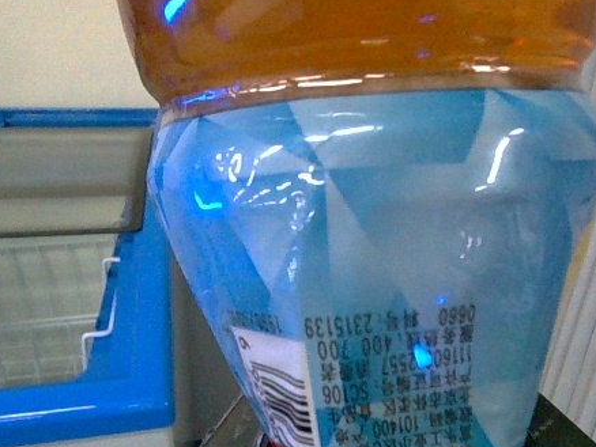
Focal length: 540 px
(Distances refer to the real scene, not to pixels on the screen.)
The point at (475,349) lies at a distance from the point at (229,167) of about four centimetres.
The point at (154,319) lies at a distance from the point at (470,428) of about forty-one centimetres.
The point at (334,71) lies at a distance from the point at (70,421) of about thirty-seven centimetres.
Along the camera's viewing axis, the point at (470,428) is six centimetres out.
The point at (154,319) appears at a camera distance of forty-five centimetres.
For the point at (334,71) versus the point at (117,340), closer to the camera is the point at (334,71).
Looking at the point at (70,421) and the point at (475,349), the one further back is the point at (70,421).
The camera sees the point at (229,167) at a depth of six centimetres.
